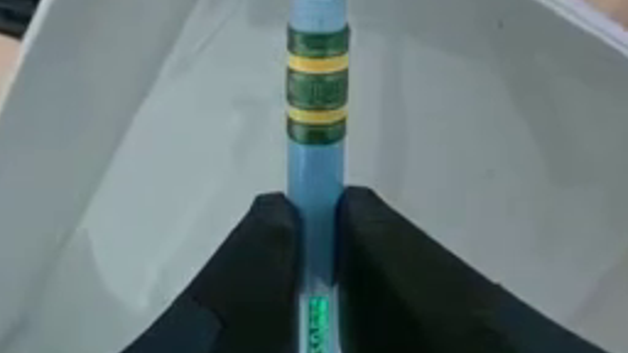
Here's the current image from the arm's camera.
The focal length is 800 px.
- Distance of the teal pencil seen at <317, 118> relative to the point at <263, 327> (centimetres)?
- 3.4 centimetres
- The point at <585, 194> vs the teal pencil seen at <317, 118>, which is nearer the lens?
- Looks like the teal pencil seen at <317, 118>.
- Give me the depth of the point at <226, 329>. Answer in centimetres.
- I'd say 6.9 centimetres.
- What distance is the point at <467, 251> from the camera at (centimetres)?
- Looks like 21.2 centimetres.
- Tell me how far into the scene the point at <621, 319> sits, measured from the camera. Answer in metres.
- Roughly 0.213 metres.
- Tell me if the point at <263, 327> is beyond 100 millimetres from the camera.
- no
